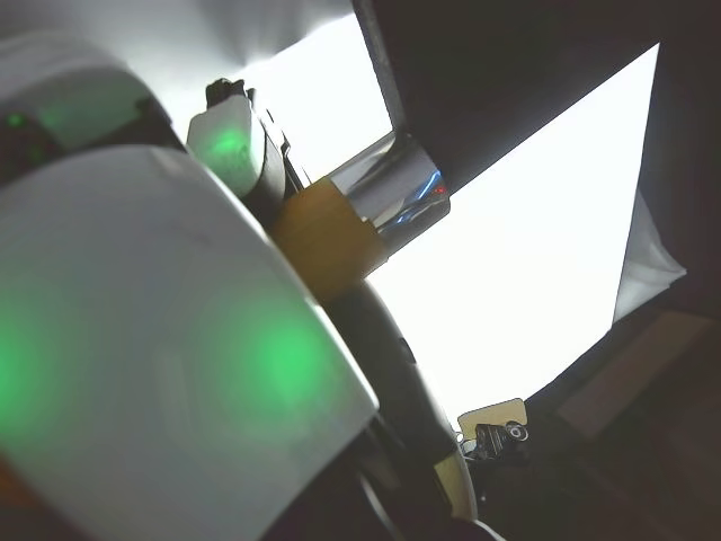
Input: Length of the straight line joining the spot at pixel (562, 454) and the spot at pixel (662, 390)?
A: 22.4in B: 38.9in C: 67.6in D: 12.9in
Output: A
Input: Estimate the camera's range to the spot at pixel (504, 325).
A: 20.7in B: 14.8in
Output: A
Input: Verify: the spot at pixel (562, 454) has smaller depth from the camera than the spot at pixel (503, 410).
A: No B: Yes
Output: A
Input: Let me know how far beyond the spot at pixel (261, 71) the spot at pixel (624, 374) sits along the viewing direction.
A: 57.3in B: 26.2in C: 125.6in
Output: A
Input: Check: the spot at pixel (681, 234) nearer than 49in to camera?
A: Yes B: No
Output: A
Input: How far is the spot at pixel (503, 410) from the spot at pixel (681, 234)?
A: 19.1in B: 90.9in C: 41.7in
Output: A
Input: I want to know how far the spot at pixel (662, 390) is from the camera.
A: 67.9in B: 298.0in C: 32.4in D: 142.3in
Output: A
